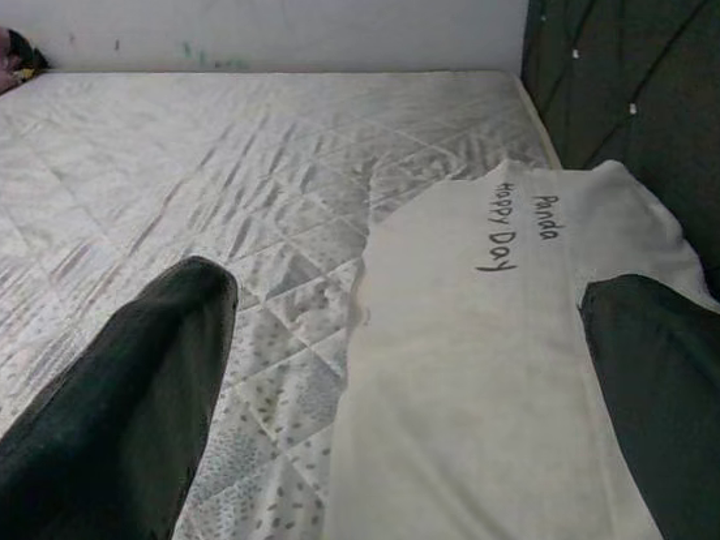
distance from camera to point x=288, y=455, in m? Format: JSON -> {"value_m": 0.502}
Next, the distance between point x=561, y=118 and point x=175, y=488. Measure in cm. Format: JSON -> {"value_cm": 95.8}
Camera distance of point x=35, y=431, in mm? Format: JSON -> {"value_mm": 55}
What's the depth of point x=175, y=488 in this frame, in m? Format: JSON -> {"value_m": 0.075}
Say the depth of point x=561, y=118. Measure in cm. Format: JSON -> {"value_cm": 90.6}
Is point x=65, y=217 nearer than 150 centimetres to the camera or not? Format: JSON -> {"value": true}
